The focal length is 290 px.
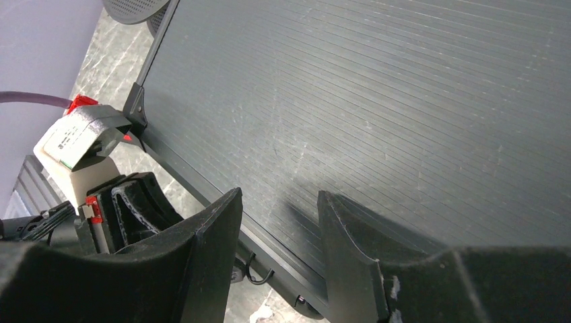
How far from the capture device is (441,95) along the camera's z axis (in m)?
0.13

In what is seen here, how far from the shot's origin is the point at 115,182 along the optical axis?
224 millimetres

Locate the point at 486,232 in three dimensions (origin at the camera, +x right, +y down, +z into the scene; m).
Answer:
(0.077, 0.028, 0.113)

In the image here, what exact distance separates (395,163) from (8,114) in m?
0.67

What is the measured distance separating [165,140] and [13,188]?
22.98 inches

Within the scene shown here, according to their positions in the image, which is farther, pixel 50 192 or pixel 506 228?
pixel 50 192

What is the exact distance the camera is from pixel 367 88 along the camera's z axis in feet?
0.47

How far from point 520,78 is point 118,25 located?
1.761ft

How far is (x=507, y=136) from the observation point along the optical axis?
0.12 metres

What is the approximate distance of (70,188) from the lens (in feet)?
0.65

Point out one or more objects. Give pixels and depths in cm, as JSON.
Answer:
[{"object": "ribbed lid", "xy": [404, 100], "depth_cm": 13.5}]

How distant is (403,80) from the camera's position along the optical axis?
0.14 meters

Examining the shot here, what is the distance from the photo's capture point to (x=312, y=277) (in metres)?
0.15

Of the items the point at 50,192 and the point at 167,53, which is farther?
the point at 50,192

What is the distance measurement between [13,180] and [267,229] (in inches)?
26.29

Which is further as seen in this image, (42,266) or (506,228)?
(506,228)

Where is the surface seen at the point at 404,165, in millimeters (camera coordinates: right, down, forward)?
(52, 3, 132)

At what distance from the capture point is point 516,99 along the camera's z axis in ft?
0.38
